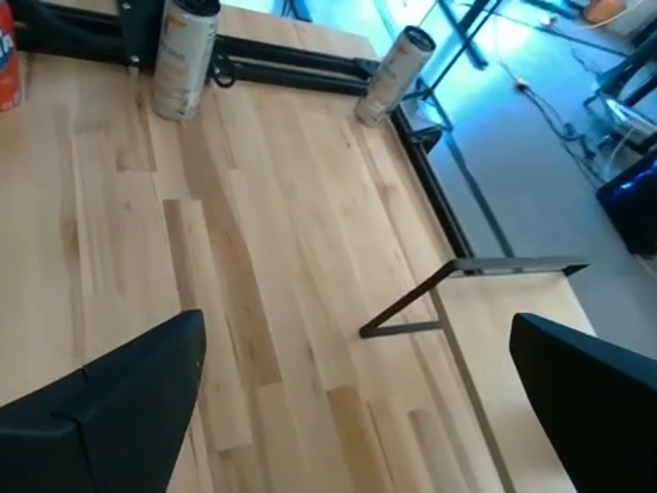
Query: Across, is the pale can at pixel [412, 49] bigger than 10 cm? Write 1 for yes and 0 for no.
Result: 0
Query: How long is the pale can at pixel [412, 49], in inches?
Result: 6.5 in
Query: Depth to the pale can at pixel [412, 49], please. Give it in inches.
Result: 25.5 in
